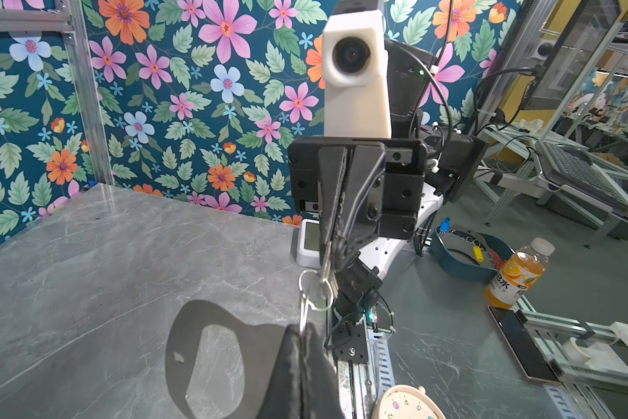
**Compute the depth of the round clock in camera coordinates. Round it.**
43 cm

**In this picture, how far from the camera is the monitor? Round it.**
46 cm

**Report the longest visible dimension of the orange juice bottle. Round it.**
20 cm

